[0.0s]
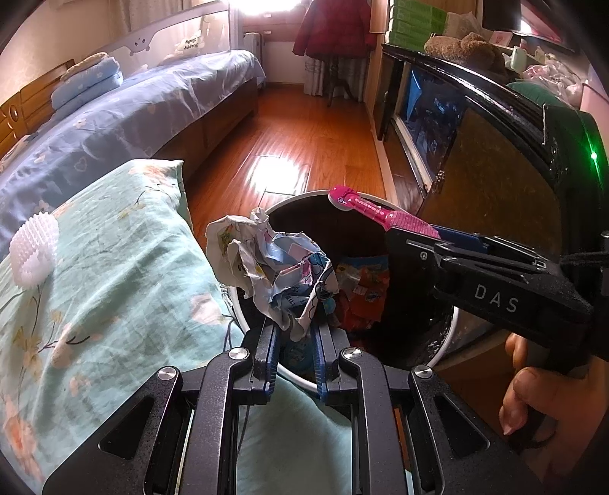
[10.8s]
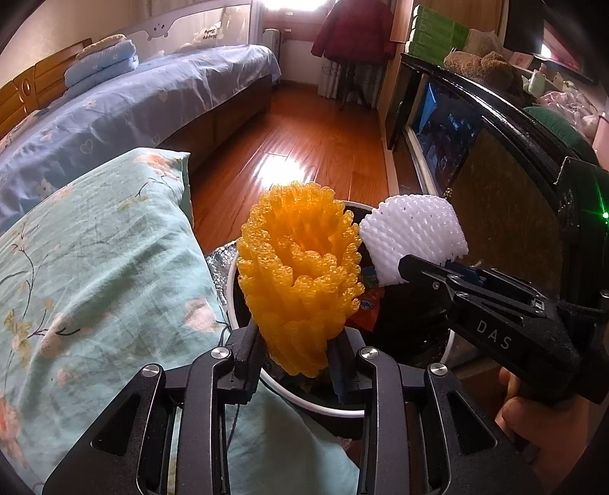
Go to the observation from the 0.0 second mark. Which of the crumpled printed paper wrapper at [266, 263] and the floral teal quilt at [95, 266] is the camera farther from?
the floral teal quilt
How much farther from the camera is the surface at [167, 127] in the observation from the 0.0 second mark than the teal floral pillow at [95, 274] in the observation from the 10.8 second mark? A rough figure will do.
497 mm
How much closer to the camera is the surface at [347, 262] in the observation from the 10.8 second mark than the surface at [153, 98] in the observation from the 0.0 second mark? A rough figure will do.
458 mm
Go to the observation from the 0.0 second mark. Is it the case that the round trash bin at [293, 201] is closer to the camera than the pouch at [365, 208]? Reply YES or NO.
NO
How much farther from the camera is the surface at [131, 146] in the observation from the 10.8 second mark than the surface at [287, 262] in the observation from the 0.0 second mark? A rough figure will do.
384 mm
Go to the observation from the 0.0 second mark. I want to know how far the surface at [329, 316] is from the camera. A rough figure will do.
104 mm
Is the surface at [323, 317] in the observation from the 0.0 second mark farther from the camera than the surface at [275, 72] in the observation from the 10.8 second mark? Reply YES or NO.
NO
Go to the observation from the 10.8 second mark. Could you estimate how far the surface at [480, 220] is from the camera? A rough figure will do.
292 mm
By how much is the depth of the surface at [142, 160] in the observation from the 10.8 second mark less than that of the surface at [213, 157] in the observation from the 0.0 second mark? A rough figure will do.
888 mm
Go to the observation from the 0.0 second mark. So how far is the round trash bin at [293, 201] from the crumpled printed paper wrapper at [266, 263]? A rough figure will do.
143 mm
